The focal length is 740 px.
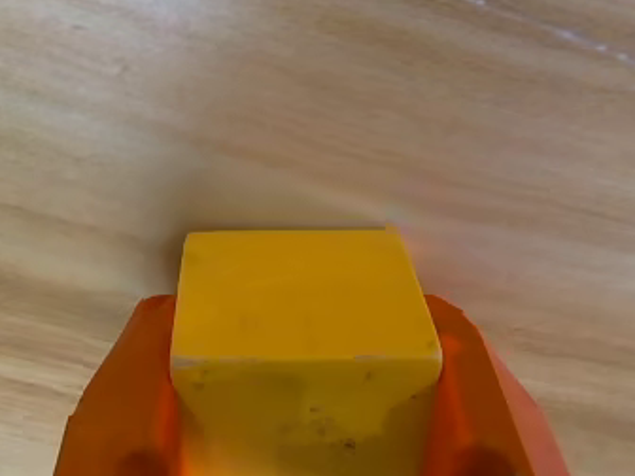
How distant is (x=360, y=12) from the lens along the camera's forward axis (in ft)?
0.395

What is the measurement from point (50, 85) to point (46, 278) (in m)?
0.042

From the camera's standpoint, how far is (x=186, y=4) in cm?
11.9

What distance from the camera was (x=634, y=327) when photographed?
6.16 inches

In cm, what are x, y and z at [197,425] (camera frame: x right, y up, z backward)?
(-2.0, -3.1, -11.8)

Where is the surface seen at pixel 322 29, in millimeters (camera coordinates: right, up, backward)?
(1, 33, -122)

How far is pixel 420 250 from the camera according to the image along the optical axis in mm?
145

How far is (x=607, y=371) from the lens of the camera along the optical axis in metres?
0.163

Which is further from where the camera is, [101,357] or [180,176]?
[101,357]

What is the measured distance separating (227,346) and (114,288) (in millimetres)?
45

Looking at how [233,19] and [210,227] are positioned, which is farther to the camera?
[210,227]

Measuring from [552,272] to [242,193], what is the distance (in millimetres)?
63

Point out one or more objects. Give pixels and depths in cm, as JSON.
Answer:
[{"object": "yellow cube", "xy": [307, 327], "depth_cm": 11.6}]

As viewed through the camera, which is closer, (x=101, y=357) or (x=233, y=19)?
(x=233, y=19)

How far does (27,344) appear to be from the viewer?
0.511 ft

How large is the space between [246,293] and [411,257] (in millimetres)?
39

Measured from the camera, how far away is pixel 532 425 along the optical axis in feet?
0.354

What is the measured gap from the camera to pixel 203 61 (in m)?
0.124
